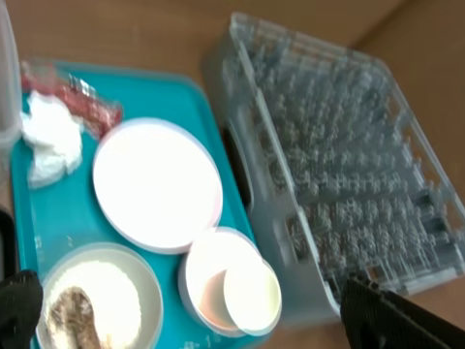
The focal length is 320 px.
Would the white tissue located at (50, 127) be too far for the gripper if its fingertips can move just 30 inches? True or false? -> false
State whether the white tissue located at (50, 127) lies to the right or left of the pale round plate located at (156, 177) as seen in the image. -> left
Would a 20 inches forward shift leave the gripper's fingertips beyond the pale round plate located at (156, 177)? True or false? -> true
